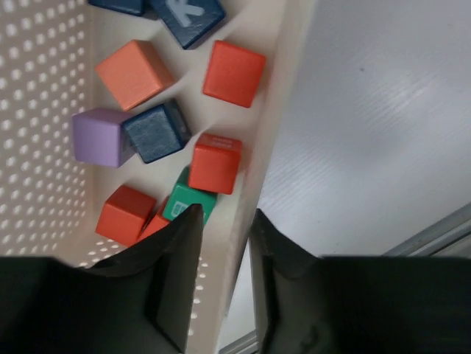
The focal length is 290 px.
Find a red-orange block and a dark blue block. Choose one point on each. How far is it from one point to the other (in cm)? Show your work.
Red-orange block: at (234, 73), depth ~ 15.6 cm
Dark blue block: at (157, 132), depth ~ 17.1 cm
Offset across the image ~ 5.4 cm
Depth offset = 17.1 - 15.6 = 1.5 cm
Distance = sqrt(offset across the image**2 + depth offset**2) = sqrt(5.4**2 + 1.5**2) = 5.6 cm
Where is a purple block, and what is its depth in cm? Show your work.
Pixel: (101, 144)
Edges: (101, 108), (105, 165)
Size in the image = sqrt((105 - 101)**2 + (165 - 108)**2) = 57 px
Physical size ~ 3.7 cm
Distance from the camera = focal length * physical size / size in the image = 290 * 3.7 / 57 = 18.8 cm
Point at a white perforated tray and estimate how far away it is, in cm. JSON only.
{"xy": [53, 40], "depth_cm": 14.5}
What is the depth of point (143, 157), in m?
0.18
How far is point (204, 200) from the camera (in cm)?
18.7
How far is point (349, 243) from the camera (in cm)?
23.9
